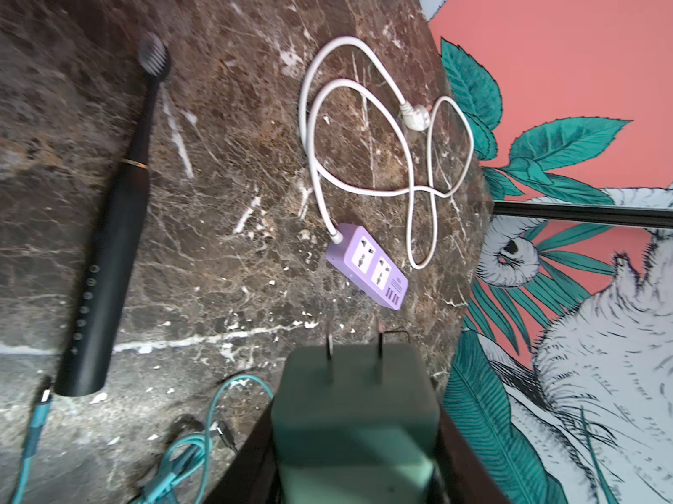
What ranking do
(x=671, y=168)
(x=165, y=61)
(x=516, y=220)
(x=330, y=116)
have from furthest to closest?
(x=516, y=220) → (x=671, y=168) → (x=330, y=116) → (x=165, y=61)

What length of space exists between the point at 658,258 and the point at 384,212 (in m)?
0.715

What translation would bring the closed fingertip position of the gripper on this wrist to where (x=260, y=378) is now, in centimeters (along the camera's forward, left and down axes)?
(20.4, 8.3, 7.3)

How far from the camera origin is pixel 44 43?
163 mm

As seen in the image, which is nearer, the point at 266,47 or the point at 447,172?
the point at 266,47

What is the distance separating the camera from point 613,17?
0.358 m

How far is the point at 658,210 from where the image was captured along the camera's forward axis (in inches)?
24.60

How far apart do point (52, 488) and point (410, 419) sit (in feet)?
0.859

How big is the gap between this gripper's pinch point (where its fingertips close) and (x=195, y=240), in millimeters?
192

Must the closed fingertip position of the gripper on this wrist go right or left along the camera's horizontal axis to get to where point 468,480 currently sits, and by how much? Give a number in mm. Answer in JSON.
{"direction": "right", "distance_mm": 23}

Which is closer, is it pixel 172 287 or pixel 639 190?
pixel 172 287

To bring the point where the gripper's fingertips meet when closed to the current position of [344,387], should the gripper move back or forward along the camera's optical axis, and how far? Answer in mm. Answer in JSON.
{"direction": "back", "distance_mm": 24}

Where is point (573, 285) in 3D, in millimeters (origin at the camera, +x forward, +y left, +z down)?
(696, -616, 82)

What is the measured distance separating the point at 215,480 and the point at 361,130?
1.157 feet

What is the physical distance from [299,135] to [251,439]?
10.48 inches

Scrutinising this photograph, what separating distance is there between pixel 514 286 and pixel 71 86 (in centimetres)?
91.9

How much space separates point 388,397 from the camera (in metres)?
0.070

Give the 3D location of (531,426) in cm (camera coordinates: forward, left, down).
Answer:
(65.3, -46.6, 38.9)

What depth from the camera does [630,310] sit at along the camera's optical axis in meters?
0.614

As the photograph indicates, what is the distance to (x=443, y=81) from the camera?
0.487 meters

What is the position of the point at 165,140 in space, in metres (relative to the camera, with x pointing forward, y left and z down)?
(0.210, 0.122, -0.075)

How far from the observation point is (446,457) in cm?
6.9

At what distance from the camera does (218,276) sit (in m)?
0.253

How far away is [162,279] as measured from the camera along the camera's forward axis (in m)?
0.224

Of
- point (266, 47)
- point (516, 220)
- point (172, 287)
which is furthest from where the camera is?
point (516, 220)

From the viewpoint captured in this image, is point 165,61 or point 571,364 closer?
point 165,61

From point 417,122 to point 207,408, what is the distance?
0.415 meters
